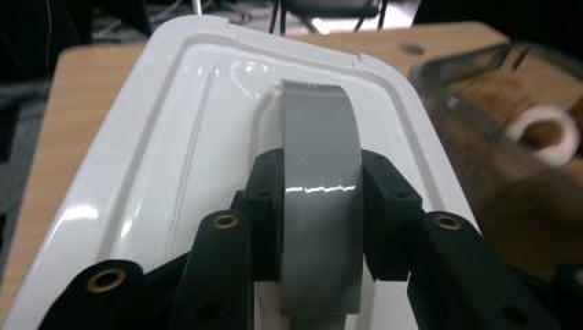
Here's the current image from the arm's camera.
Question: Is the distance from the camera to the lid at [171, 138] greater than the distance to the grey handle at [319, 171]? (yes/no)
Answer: yes

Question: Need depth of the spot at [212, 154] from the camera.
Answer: 15.7cm

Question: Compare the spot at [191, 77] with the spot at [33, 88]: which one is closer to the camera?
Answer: the spot at [191, 77]

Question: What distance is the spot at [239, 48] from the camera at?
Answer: 20.9cm

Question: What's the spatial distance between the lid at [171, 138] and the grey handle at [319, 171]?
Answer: 8.6cm

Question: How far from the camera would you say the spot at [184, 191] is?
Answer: 13.2cm

